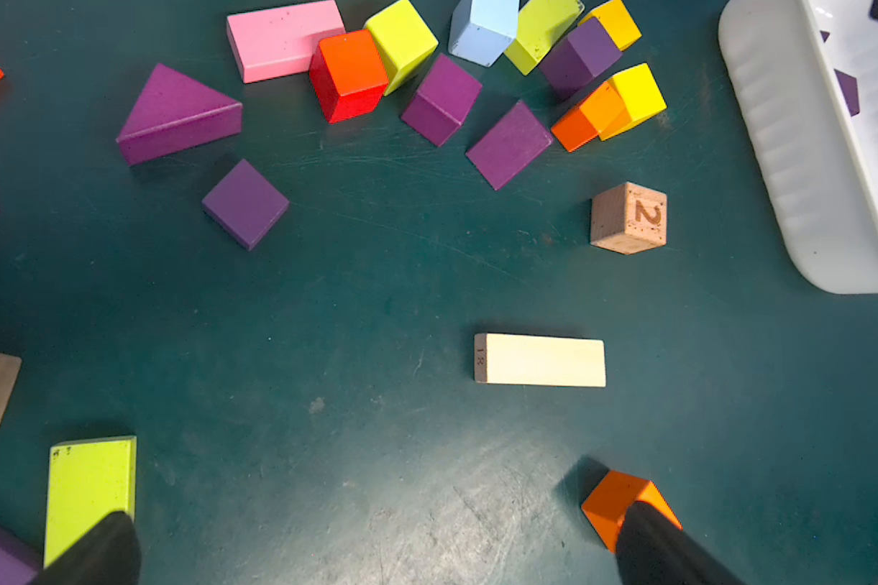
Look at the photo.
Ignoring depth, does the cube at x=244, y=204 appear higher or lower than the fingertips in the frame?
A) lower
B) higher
B

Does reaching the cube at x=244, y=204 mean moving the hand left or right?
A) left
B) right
A

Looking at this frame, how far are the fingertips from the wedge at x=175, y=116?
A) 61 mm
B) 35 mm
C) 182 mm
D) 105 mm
C

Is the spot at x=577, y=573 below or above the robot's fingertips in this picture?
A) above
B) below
B

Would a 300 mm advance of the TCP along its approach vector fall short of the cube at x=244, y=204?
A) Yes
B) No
B

